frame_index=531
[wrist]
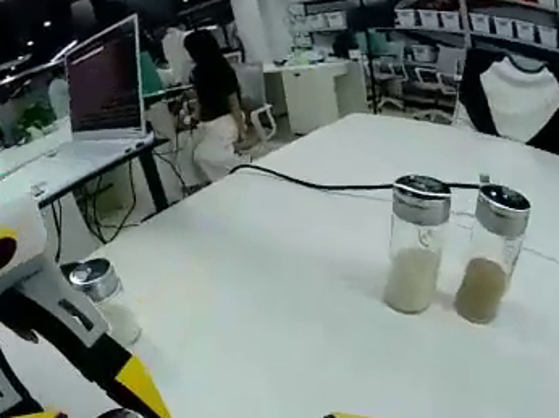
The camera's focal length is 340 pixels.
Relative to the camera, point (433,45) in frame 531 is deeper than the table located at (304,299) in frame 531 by 373 cm.
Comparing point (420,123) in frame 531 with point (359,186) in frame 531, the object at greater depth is point (420,123) in frame 531.
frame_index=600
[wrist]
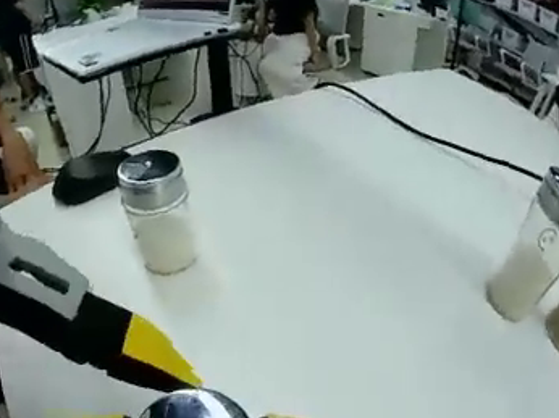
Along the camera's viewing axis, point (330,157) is 40 cm out.
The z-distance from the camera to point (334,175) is 37 cm.
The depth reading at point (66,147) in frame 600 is 189 cm.
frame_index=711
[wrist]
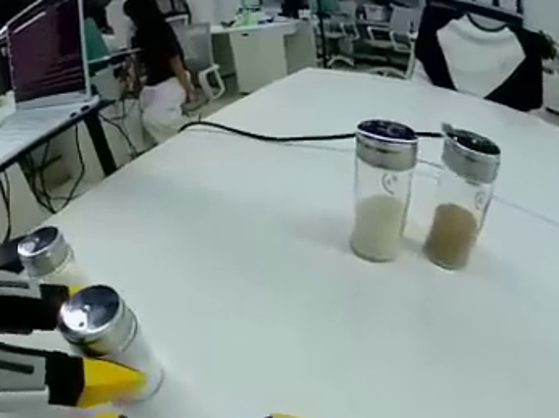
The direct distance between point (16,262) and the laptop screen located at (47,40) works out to 46 cm.
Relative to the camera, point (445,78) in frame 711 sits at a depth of 98 cm.
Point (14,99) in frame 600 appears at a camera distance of 275 cm.
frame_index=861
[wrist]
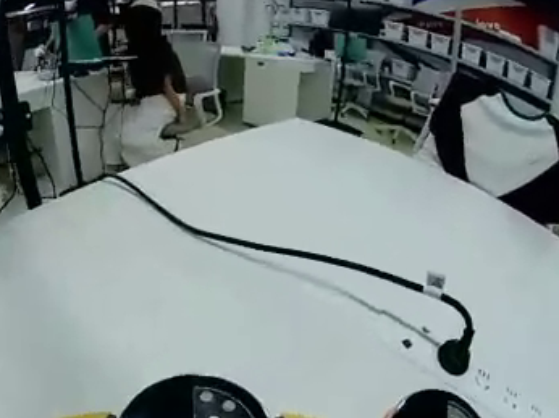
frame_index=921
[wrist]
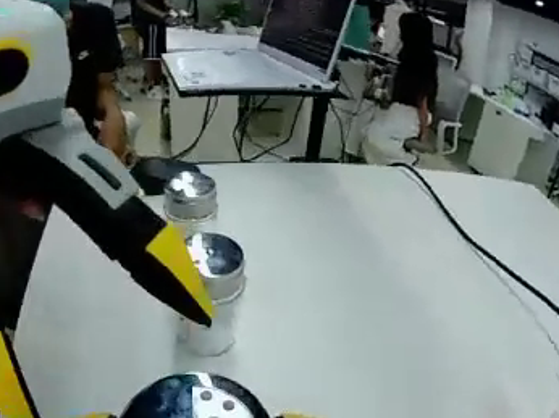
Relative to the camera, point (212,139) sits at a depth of 201 cm.
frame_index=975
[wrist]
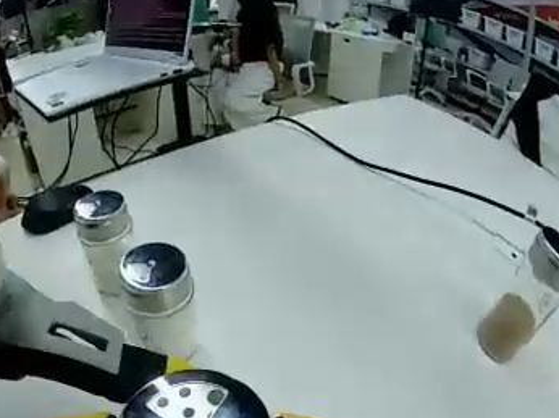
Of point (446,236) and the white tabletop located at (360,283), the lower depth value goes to the white tabletop located at (360,283).
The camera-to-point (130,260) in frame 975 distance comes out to 19 cm.
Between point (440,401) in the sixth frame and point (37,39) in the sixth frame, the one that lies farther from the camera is point (37,39) in the sixth frame.
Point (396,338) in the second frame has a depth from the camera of 22 cm.
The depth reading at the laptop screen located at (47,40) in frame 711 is 50 cm.
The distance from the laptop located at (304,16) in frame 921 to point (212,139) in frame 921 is 148 cm.
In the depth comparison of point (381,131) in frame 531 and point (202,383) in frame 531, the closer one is point (202,383) in frame 531.
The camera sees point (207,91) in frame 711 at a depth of 213 cm.
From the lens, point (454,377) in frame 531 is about 24 cm away.
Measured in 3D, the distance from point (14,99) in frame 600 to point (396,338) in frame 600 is 404 cm.
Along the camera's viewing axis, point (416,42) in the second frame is 298 cm out.
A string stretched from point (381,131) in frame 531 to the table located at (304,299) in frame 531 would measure 70 cm.
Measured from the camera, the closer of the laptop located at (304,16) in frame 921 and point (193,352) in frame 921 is point (193,352) in frame 921.
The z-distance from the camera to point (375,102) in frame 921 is 192 cm.
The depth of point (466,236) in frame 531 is 43 cm.
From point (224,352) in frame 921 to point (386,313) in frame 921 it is 17 cm.
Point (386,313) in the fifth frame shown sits 31 cm from the camera.
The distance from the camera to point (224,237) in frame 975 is 36 cm.
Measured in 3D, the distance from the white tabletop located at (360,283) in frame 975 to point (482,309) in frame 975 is 15 cm.
